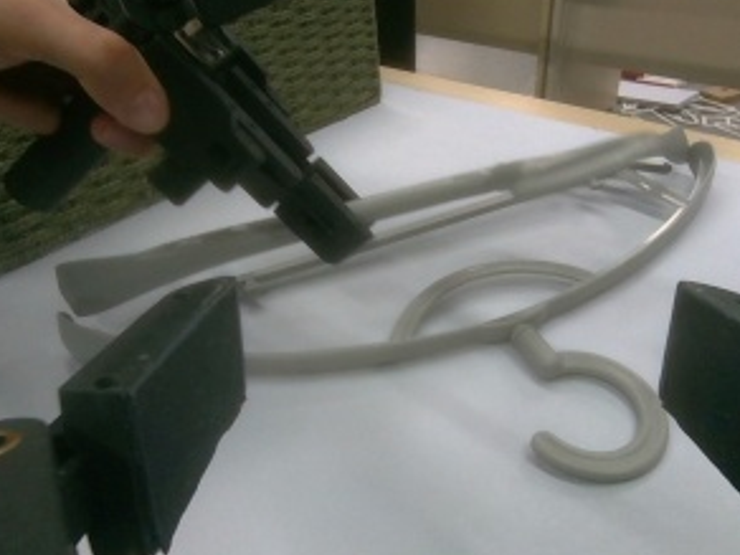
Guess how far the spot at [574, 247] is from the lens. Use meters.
0.323

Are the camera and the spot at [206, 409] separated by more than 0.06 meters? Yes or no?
Yes

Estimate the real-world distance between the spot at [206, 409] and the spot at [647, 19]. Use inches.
59.3

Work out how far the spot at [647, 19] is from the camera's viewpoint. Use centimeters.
126.3

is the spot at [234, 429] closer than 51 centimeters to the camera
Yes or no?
Yes

